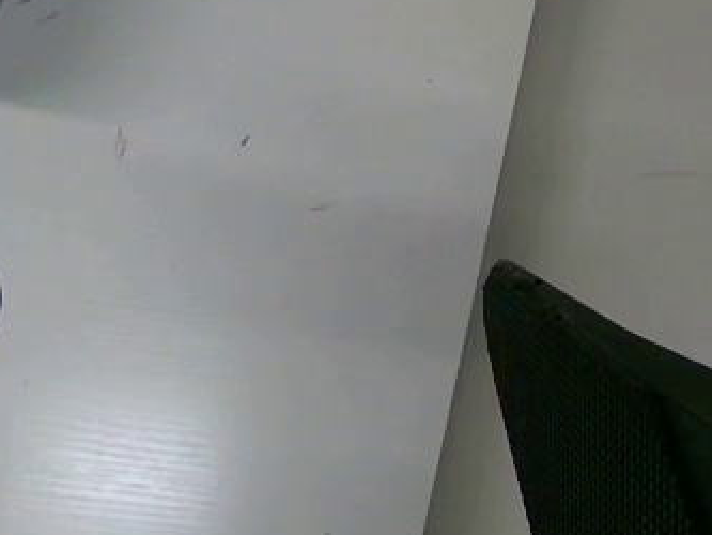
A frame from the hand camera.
> need distance pixel (308,189) to pixel (300,431)
Use cm. A rough figure will do. Spell it out.
fourteen centimetres
> Compute the depth of pixel (604,345) in camera coordinates. Use cm. A rough figure will do. Spell it out.
eleven centimetres
> How far into the scene is pixel (584,339), counting from the camera in cm? A rough figure will do. Spell it out.
eleven centimetres
> Work out how far pixel (328,31) is from the camera's viewpoint. Use cm. A rough figure will do. Spell it out.
forty-seven centimetres
> How far into the scene is pixel (291,3), counting from the camera in cm? A rough figure will do. Spell it out.
forty-six centimetres
> Find the distance between pixel (604,345) and pixel (291,3). Use cm. A rough figure will do. Spell it out.
thirty-nine centimetres
> What's the range from the camera to pixel (300,431) in cm? A rough figure will do. Spell it out.
fifty-one centimetres
> Need depth of pixel (524,200) from the camera. Use cm. A rough figure will do. Spell it out.
fifty-three centimetres
